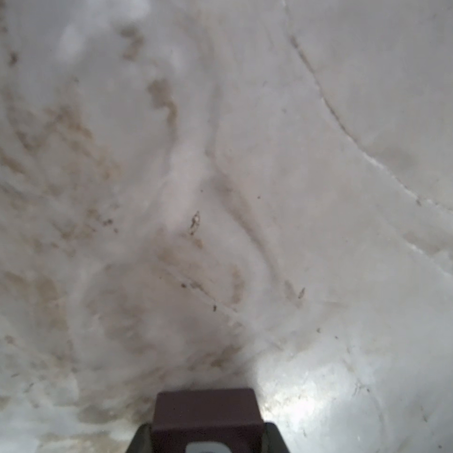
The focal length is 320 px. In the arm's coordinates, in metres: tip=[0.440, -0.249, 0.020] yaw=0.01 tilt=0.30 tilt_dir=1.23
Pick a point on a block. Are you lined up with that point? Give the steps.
Block: pixel (206, 424)
Going straight down, the gripper lands at: (211, 440)
Gap right in the picture: about -0.003 m
Gap up in the picture: about 0.011 m
Picture right, in the arm's axes = (cos(yaw), sin(yaw)) = (cos(0.01), sin(0.01)) = (1.000, 0.010)
Picture up, in the arm's axes = (-sin(yaw), cos(yaw)) = (-0.010, 1.000)
Move = gap right * picture right + gap up * picture up = -0.003 * (1.000, 0.010) + 0.011 * (-0.010, 1.000) = (-0.003, 0.011) m
Goal = tip + move = (0.440, -0.249) + (-0.003, 0.011) = (0.437, -0.238) m
Distance to move = sqrt((-0.003)^2 + 0.011^2) = 0.011 m
Lined up (within 0.02 m)? 0.011 < 0.02, so yes
